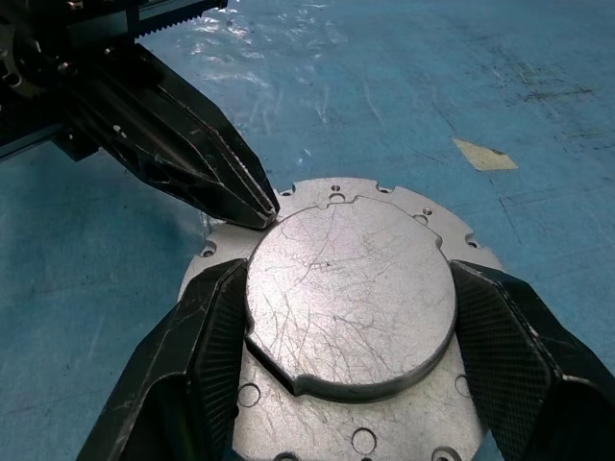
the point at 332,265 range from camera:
0.098 m
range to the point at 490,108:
0.233 m
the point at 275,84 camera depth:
0.238 m
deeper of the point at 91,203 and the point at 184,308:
The point at 91,203
